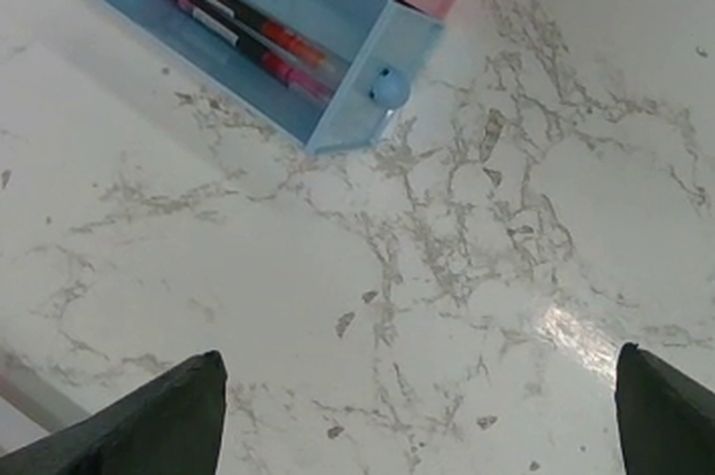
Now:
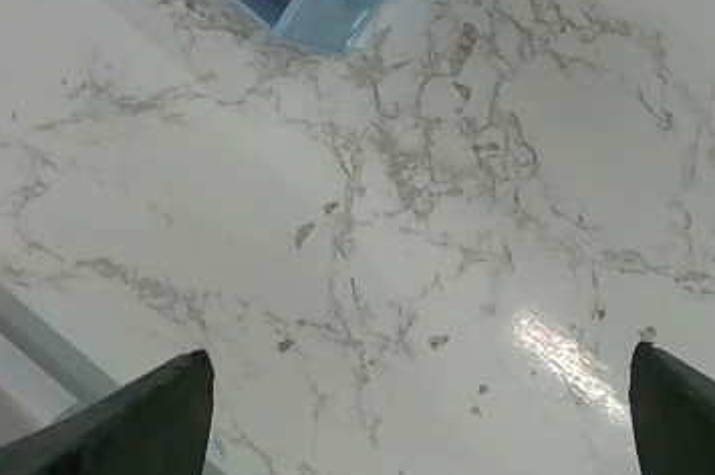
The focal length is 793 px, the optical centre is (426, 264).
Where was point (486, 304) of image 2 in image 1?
[531, 384]
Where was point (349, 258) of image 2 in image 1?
[391, 345]
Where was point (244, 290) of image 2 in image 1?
[290, 380]
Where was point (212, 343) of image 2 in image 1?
[261, 430]
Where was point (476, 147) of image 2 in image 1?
[510, 231]
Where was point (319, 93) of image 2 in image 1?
[349, 185]
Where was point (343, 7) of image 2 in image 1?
[371, 109]
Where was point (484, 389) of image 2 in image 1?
[535, 466]
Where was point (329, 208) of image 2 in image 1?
[368, 297]
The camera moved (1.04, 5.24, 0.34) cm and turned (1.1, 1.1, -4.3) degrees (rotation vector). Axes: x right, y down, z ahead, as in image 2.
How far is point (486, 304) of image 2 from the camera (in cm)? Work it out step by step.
Same point in image 1: (531, 384)
Lens distortion: small
Without the rotation = (531, 384) rotated by (-1.1, -1.1, 4.3) degrees = (506, 406)
Parallax in y = 406 - 304 = 102 px
Pixels from centre = 406 - 264 = 142 px
Depth = (focal length · move down - pixels from centre · move ahead) / parallax = (793 · 5.24 - 142 · 0.34) / 102 = (4155.32 - 48.28) / 102 = 4107.04 / 102 = 40.3 cm
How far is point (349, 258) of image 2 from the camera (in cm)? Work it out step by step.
Same point in image 1: (391, 345)
Lens distortion: small
Without the rotation = (391, 345) rotated by (-1.1, -1.1, 4.3) degrees = (369, 357)
Parallax in y = 357 - 258 = 99 px
Pixels from centre = 357 - 264 = 93 px
Depth = (focal length · move down - pixels from centre · move ahead) / parallax = (793 · 5.24 - 93 · 0.34) / 99 = (4155.32 - 31.62) / 99 = 4123.7 / 99 = 41.7 cm
